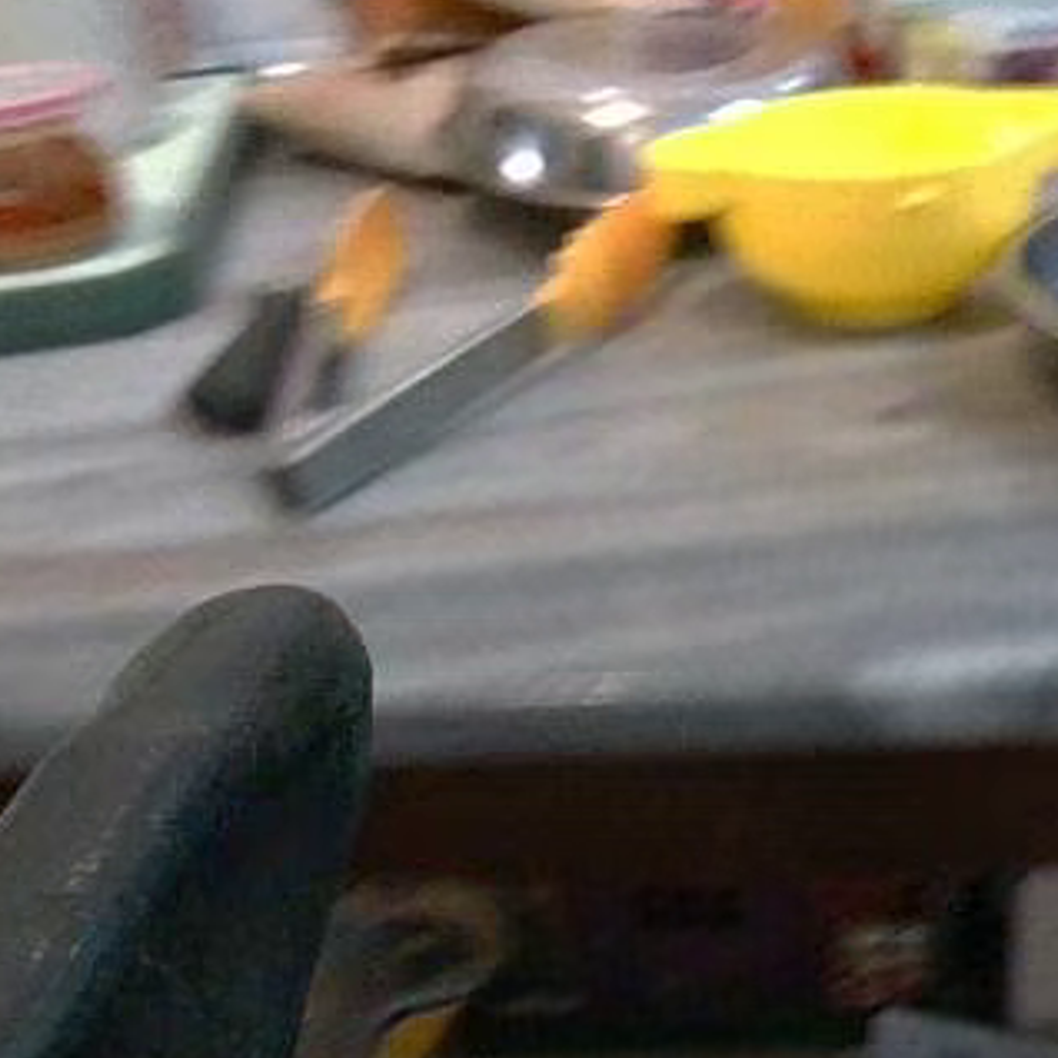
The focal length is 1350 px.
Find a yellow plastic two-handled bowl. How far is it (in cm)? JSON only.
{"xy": [860, 201], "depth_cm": 38.4}
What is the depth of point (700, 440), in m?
0.38
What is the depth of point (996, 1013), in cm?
100.3
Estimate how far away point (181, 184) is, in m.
0.58
